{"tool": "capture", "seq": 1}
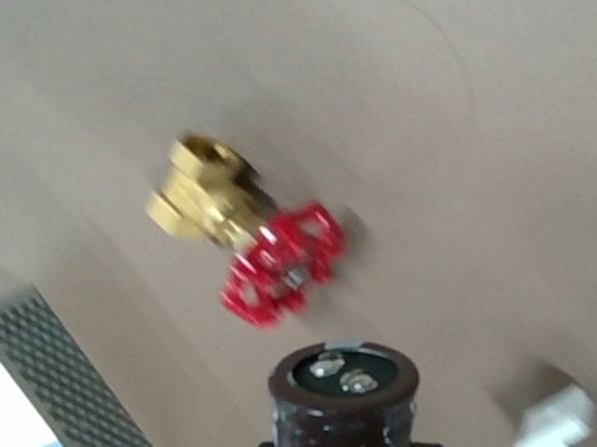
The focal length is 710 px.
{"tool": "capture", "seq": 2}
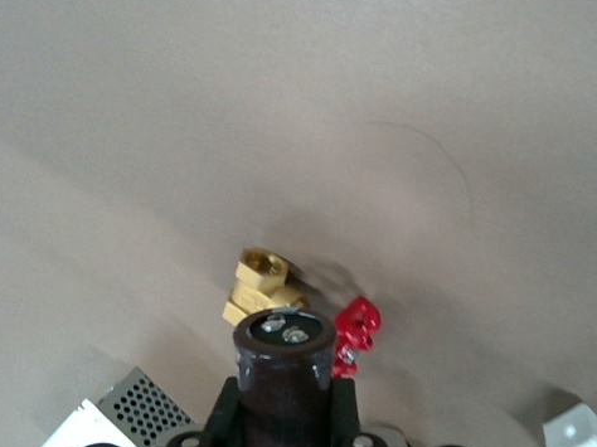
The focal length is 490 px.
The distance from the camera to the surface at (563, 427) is 21.9 cm.
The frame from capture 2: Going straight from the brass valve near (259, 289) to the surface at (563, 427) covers 15.7 cm.
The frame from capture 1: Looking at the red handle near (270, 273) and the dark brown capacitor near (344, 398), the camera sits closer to the dark brown capacitor.
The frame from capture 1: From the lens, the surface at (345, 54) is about 26.0 cm away.
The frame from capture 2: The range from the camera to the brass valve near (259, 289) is 22.9 cm.
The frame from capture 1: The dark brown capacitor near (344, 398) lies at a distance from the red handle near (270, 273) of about 11.7 cm.
